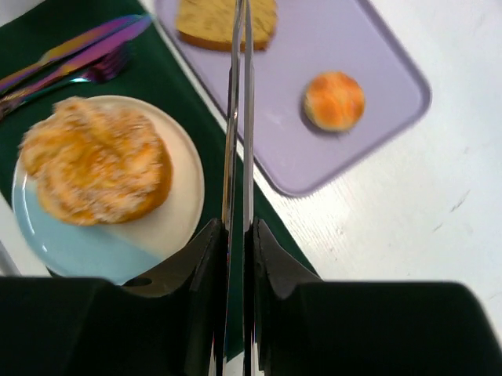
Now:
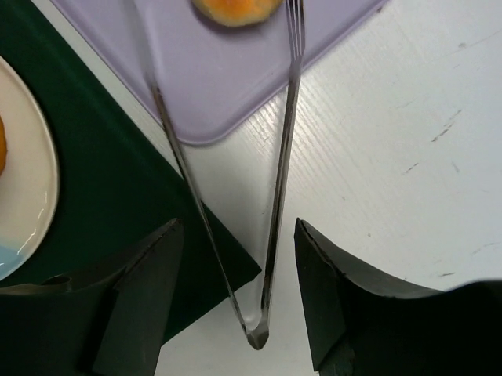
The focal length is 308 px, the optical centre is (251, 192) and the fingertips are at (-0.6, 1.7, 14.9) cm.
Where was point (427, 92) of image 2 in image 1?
[446, 177]
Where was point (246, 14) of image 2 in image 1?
[335, 125]
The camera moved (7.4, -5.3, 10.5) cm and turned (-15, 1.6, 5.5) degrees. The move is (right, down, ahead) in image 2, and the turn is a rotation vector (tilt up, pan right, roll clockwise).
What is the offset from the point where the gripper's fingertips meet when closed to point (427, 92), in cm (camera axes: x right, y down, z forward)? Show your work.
Same point in image 1: (446, 177)
Lens distortion: small
Corrected for the turn = (446, 177) rotated by (15, -1.6, -5.5) degrees = (438, 75)
Disparity in y = 75 - 92 = -17 px
Pixels from centre = 75 - 192 = -117 px
Depth = (focal length * move down - pixels from centre * move ahead) / disparity = (308 * (-5.3) - (-117) * 10.5) / (-17) = (-1632.4 - (-1228.5)) / (-17) = -403.9 / (-17) = 23.8 cm
Right of the camera ≈ 13.9 cm
Down from the camera ≈ -7.9 cm
From the fingertips = (right, down, depth) - fingertips = (13.9, -7.9, 23.8) - (-0.6, 1.7, 14.9) = (14.5, -9.6, 8.9) cm
Between the fingers? no
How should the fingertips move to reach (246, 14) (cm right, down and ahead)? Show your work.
Same point in image 1: (335, 125)
Lens distortion: small
Corrected for the turn = (335, 125) rotated by (15, -1.6, -5.5) degrees = (322, 26)
Disparity in x = 322 - 246 = 76 px
Pixels from centre = 322 - 251 = 71 px
Depth = (focal length * move right - pixels from centre * move ahead) / disparity = (308 * 7.4 - 71 * 10.5) / 76 = (2279.2 - 745.5) / 76 = 1533.7 / 76 = 20.2 cm
Right of the camera ≈ -0.3 cm
Down from the camera ≈ -11.9 cm
From the fingertips = (right, down, depth) - fingertips = (-0.3, -11.9, 20.2) - (-0.6, 1.7, 14.9) = (0.3, -13.6, 5.3) cm
Between the fingers? no
